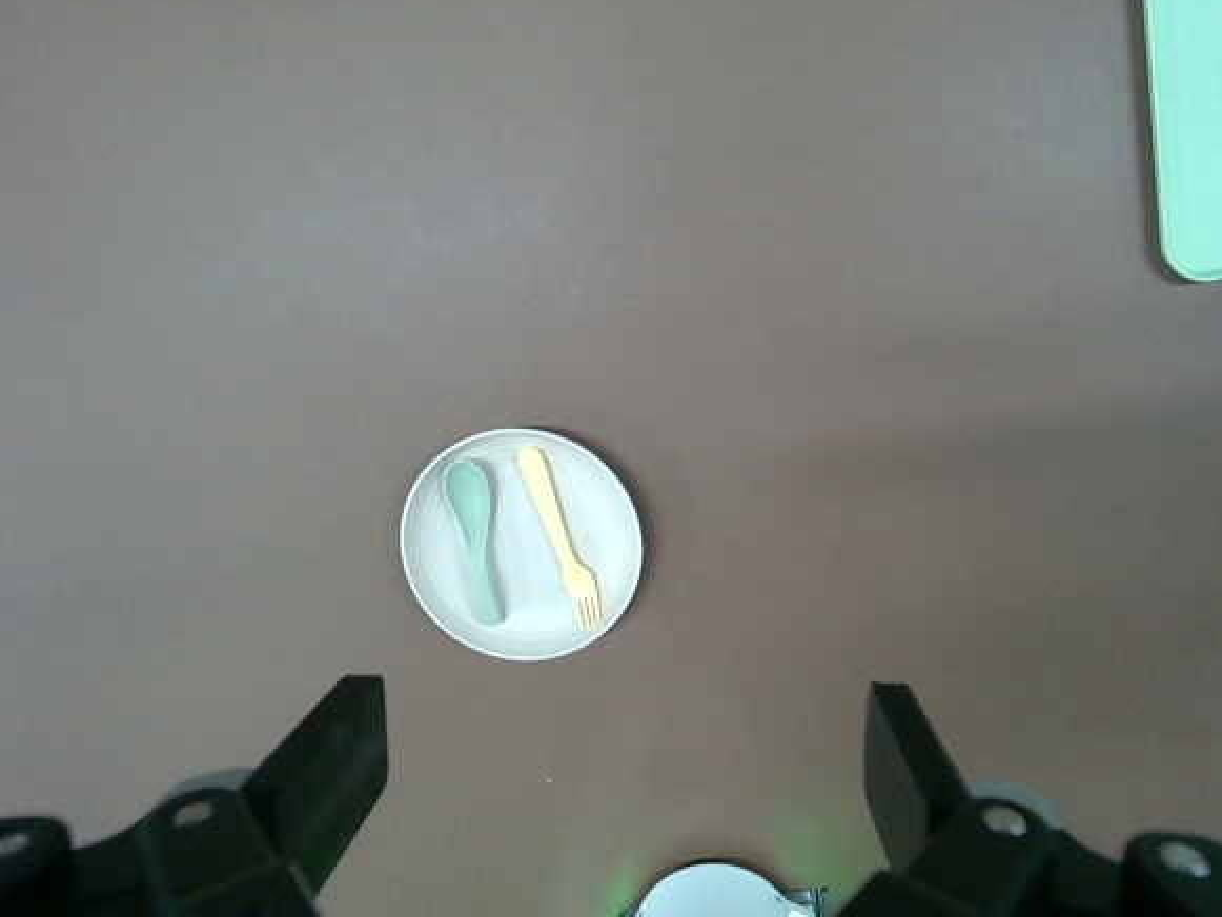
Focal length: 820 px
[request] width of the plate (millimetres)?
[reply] 201 millimetres
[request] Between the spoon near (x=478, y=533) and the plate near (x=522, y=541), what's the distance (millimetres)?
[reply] 37 millimetres
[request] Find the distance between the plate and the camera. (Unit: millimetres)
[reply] 685 millimetres
